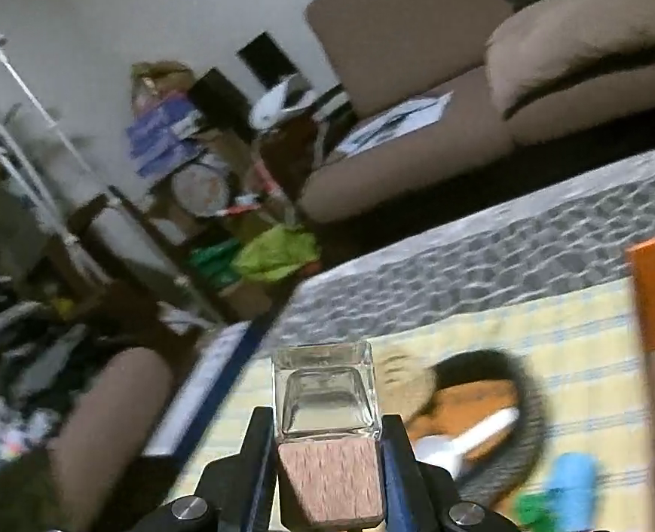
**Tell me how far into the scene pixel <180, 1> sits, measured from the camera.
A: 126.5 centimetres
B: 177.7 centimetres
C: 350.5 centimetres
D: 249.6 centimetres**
B

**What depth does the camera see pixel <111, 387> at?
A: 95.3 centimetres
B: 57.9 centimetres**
A

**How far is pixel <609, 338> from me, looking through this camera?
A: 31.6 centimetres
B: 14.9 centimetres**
A

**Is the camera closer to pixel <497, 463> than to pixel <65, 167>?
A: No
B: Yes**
B

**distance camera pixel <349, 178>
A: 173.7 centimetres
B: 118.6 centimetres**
B

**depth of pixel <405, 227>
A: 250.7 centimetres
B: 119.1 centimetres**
B

